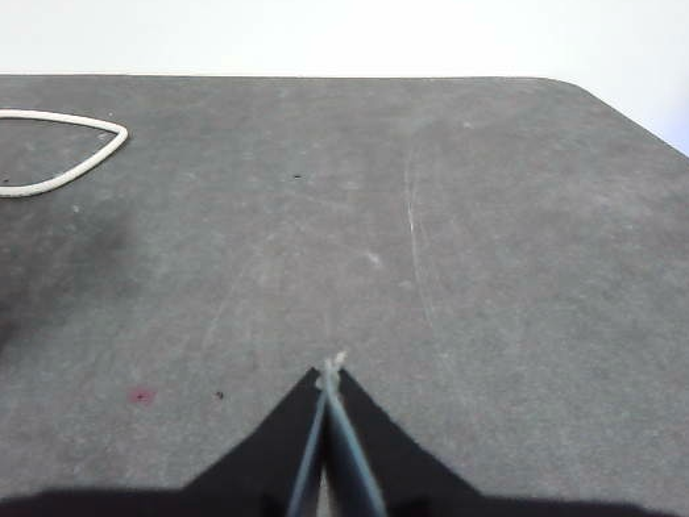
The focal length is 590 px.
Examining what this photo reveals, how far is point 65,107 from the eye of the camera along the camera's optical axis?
1.957ft

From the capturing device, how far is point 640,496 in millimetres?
250

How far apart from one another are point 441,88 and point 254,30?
23.0 centimetres

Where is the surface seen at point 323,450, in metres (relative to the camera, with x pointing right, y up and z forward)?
(-0.004, -0.038, 0.115)

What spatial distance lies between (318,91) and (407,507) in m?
0.660

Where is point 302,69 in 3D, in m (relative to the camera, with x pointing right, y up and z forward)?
(-0.051, 0.230, 0.721)

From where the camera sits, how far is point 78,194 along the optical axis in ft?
1.458

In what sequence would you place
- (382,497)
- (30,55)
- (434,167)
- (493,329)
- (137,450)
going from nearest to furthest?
1. (382,497)
2. (137,450)
3. (493,329)
4. (434,167)
5. (30,55)

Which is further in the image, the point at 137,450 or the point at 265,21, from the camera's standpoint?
the point at 265,21

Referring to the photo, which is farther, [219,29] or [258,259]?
[219,29]

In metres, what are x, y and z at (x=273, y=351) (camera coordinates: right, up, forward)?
(-0.037, -0.049, 0.311)

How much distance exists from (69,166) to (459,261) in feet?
1.055

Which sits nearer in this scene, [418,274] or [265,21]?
[418,274]

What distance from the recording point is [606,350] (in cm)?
32.7

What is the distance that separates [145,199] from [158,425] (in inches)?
8.86

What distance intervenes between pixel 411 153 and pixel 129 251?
276mm

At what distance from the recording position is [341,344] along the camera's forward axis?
31.9cm

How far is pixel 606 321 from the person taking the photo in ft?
1.146

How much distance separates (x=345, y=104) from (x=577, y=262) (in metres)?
0.340

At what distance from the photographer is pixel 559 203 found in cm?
47.6

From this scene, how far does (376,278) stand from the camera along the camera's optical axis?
37.3 centimetres

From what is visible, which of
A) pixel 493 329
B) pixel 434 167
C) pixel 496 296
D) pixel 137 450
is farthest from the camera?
pixel 434 167

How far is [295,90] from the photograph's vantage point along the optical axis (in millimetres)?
687
